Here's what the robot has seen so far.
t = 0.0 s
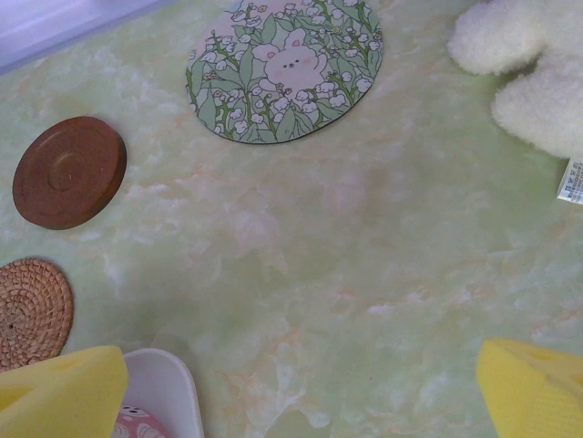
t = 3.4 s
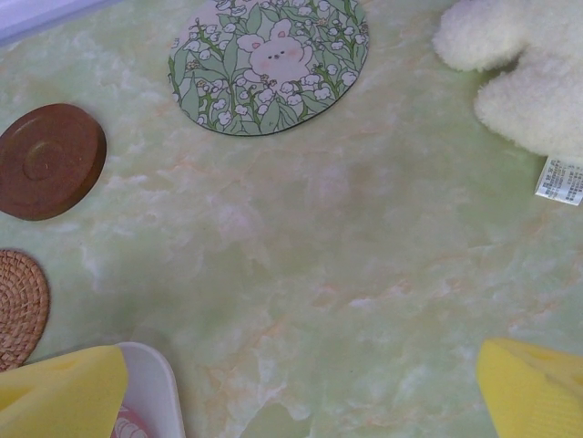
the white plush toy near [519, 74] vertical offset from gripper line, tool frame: 6.3 cm up
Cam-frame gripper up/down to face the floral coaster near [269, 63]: up
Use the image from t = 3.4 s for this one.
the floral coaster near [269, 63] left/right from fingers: 2.4 cm to the left
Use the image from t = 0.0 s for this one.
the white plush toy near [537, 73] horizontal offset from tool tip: 15.0 cm to the right
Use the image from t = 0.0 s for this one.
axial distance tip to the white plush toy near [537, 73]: 16.9 cm
